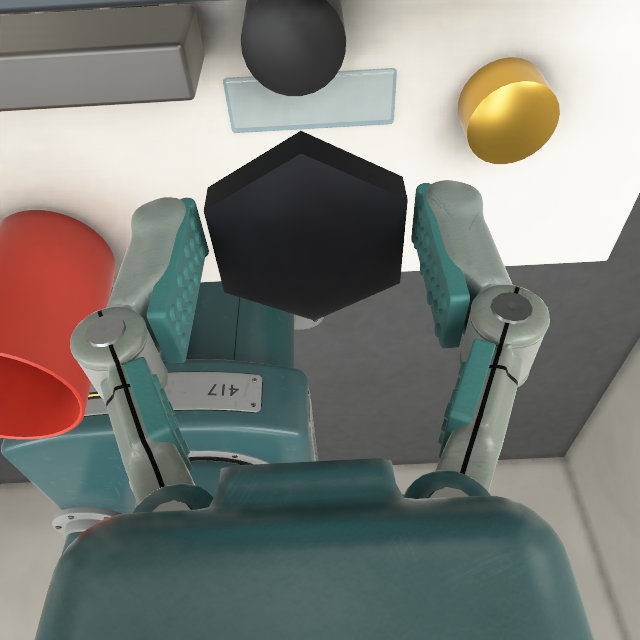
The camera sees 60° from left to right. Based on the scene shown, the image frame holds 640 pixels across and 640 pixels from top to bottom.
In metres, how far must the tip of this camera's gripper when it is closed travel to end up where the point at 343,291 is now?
0.016

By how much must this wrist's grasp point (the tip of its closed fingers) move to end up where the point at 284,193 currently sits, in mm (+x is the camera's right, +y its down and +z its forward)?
(-4, -7, -12)

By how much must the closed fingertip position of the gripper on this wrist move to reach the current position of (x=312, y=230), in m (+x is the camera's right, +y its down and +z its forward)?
(0.001, -0.001, -0.006)

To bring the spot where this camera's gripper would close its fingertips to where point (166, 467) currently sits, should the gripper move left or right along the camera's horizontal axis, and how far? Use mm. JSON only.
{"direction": "left", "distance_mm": 20}

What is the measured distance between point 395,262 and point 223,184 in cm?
4.1

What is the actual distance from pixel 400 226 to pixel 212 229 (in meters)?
0.039

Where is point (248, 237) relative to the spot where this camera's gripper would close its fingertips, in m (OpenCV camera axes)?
(-0.012, 0.000, -0.004)

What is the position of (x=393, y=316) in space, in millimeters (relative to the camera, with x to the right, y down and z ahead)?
(222, -11, 1659)

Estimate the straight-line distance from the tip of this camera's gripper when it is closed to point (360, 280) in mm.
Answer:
16

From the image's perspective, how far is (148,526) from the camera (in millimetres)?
60

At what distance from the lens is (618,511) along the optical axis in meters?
1.965

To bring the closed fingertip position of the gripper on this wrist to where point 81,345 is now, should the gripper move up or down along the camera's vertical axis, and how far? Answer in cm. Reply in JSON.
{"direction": "down", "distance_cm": 2.2}

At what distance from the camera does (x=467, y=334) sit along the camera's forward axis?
0.097 meters

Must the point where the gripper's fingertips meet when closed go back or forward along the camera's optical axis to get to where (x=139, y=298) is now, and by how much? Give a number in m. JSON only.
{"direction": "back", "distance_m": 0.019}

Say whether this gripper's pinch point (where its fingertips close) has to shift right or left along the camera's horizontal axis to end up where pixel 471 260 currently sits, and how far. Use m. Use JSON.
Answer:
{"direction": "right", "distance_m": 0.030}

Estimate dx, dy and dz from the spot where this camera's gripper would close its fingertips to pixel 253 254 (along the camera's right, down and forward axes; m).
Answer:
(-0.012, 0.003, -0.001)

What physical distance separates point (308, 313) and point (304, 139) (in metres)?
0.043

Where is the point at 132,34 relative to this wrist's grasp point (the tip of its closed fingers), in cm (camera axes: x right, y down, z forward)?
(-6.0, -7.8, 6.5)

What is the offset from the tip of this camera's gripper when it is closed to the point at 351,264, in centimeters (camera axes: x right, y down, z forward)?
(1.0, 0.5, 0.2)

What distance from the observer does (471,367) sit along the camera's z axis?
0.283 feet
